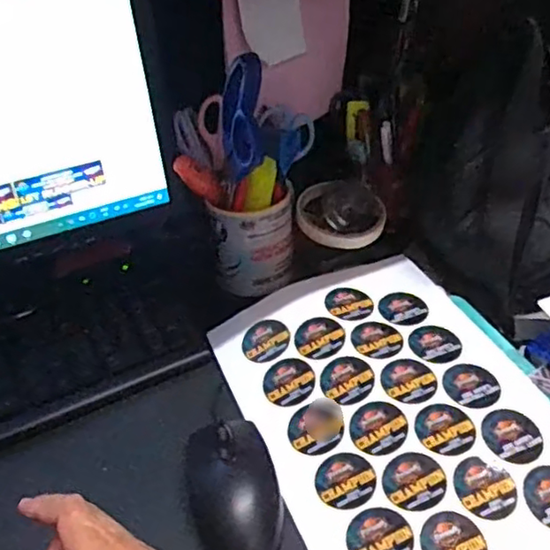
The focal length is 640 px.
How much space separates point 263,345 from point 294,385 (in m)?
0.050

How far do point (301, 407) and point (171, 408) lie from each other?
4.10 inches

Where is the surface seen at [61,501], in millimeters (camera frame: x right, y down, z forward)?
(-117, 124, 354)

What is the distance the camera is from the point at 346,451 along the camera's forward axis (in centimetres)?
47.4

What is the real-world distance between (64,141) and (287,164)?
206 mm

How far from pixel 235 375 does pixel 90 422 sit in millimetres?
121

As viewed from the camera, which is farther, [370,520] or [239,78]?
[239,78]

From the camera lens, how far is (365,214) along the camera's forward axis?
0.625 meters

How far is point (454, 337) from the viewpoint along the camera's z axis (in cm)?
53.6

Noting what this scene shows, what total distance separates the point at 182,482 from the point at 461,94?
1.215 ft

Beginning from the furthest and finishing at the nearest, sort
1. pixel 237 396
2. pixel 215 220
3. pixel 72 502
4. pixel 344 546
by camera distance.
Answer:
pixel 215 220, pixel 237 396, pixel 344 546, pixel 72 502

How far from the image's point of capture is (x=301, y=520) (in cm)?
43.2

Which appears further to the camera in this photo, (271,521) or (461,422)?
(461,422)

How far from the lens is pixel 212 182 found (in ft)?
1.870

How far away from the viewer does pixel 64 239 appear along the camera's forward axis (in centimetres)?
57.9

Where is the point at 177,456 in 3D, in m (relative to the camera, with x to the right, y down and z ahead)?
(-0.072, 0.134, 0.477)

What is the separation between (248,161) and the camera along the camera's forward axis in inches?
19.03

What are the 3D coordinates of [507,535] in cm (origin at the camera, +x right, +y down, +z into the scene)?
(14.9, 16.8, 42.6)

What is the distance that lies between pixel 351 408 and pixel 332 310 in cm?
9.7

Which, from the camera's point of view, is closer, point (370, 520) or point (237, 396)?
point (370, 520)

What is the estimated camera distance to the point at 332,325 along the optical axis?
0.549 meters

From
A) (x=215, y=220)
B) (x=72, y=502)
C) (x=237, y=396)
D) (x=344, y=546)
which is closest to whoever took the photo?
(x=72, y=502)

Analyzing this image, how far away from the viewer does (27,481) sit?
46.3 centimetres
